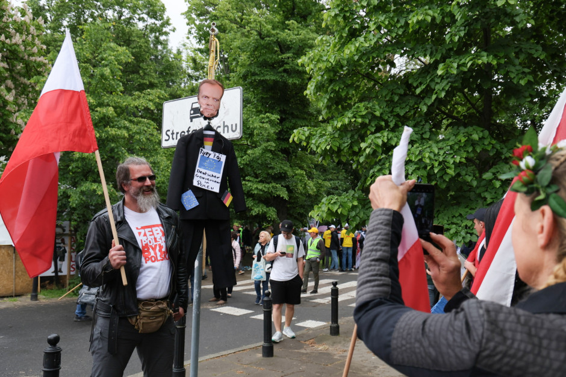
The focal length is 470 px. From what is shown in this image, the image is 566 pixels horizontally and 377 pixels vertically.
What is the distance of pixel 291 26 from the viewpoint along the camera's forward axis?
19.8m

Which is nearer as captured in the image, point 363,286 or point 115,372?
point 363,286

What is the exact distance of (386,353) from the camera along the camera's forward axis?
126cm

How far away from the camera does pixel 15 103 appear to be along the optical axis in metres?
14.4

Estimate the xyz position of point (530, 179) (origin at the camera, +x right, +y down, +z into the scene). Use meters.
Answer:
(0.68, -0.03, 1.28)

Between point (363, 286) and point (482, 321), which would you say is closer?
point (482, 321)

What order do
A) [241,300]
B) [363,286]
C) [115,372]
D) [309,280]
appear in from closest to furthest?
[363,286], [115,372], [241,300], [309,280]

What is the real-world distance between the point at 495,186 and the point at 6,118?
44.6ft

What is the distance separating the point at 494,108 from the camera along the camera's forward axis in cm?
749

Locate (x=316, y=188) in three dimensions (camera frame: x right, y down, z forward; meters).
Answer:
(1.53, 0.01, 21.47)

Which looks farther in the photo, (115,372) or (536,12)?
(536,12)

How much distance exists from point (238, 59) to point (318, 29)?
4.34 meters

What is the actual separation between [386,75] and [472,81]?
146 centimetres

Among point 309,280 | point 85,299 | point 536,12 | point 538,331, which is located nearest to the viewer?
point 538,331

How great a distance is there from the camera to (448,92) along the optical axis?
6719mm

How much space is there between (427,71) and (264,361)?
4891 mm

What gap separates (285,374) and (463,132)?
4.12m

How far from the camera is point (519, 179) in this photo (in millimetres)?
1299

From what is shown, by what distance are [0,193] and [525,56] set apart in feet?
20.3

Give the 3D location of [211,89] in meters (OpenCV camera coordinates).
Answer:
(-0.65, -0.90, 4.25)

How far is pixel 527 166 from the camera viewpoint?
4.27ft

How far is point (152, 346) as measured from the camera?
346 cm

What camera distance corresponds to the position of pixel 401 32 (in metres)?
6.66
